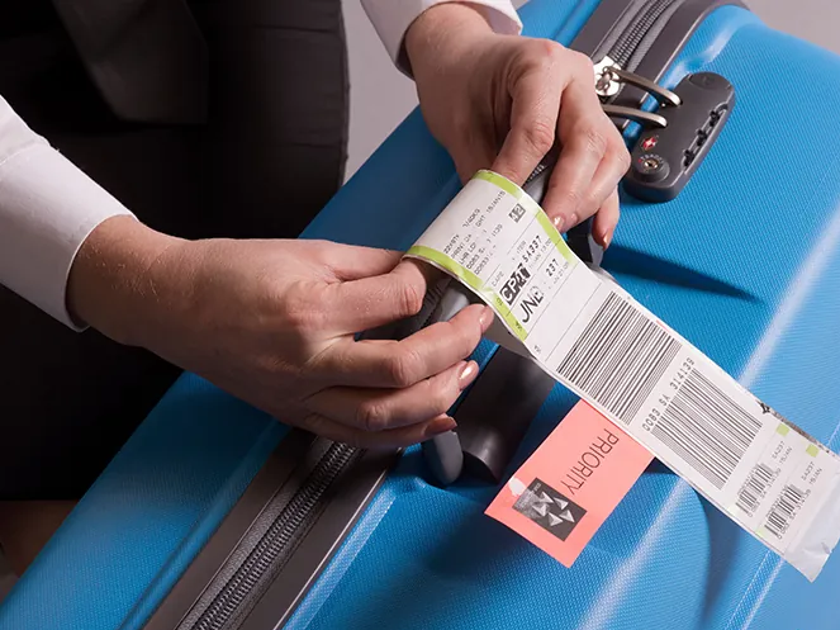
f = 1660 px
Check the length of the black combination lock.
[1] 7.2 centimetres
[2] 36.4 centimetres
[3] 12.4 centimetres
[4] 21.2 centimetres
1
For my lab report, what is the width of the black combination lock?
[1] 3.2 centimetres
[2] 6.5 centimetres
1
